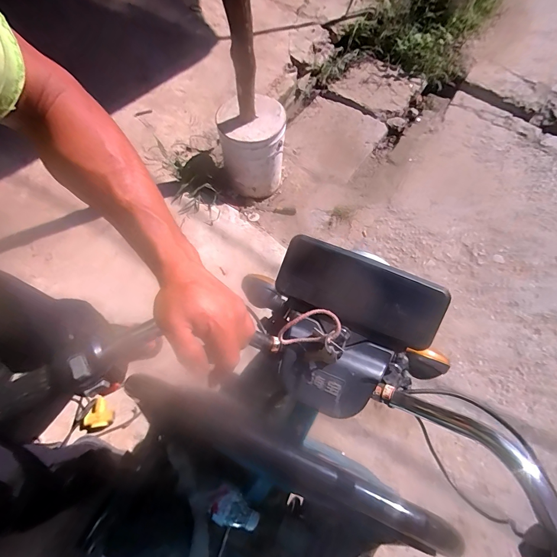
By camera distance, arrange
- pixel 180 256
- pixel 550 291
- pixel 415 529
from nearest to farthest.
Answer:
pixel 180 256 < pixel 415 529 < pixel 550 291

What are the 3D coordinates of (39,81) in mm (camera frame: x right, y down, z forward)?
(-234, -192, 334)

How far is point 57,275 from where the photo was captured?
1.325 meters

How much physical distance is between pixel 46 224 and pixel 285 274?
53.81 inches

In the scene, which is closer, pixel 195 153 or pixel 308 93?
pixel 195 153

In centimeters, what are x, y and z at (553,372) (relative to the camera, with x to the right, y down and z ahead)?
(116.4, 40.0, 144.5)

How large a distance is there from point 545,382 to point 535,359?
9.7 centimetres

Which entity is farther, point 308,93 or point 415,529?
point 308,93

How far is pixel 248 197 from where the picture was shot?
172.7 centimetres

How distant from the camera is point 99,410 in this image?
109.1 cm

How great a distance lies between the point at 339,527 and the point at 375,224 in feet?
4.348

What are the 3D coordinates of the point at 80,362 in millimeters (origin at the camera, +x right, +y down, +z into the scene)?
(-188, 79, 323)

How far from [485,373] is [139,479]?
134.3cm

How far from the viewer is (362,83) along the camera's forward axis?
7.785 ft

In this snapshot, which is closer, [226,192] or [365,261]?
[365,261]

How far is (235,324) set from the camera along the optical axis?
1.152ft

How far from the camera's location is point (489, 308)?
5.142ft

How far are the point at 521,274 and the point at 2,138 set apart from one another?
2.464m

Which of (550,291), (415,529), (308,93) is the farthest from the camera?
(308,93)

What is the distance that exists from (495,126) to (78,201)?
2.478 m

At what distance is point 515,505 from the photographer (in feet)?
3.773

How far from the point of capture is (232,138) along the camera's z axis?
141.8cm

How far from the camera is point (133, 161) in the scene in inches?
15.05
